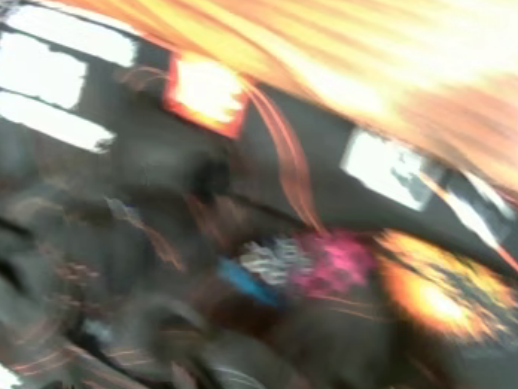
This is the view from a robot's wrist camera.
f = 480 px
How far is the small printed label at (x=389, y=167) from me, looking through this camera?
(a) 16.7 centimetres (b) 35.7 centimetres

a

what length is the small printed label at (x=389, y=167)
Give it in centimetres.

3.2 centimetres.

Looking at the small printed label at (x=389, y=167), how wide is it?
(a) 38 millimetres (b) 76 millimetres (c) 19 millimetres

c

